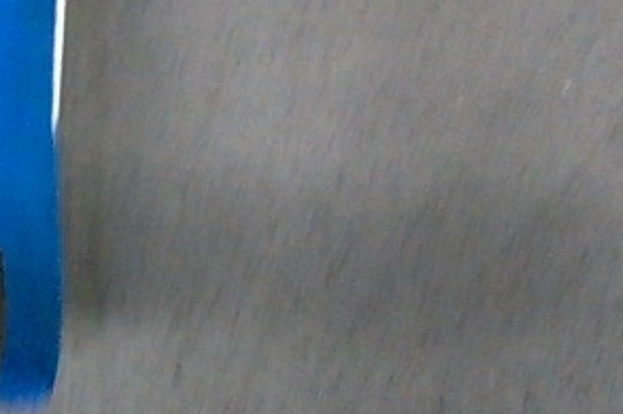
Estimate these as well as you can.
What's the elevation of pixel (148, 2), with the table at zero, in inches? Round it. It's 0 inches up.
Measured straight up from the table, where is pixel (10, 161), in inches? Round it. Its height is 4 inches.
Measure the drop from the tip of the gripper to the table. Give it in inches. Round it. The tips are 11 inches up.
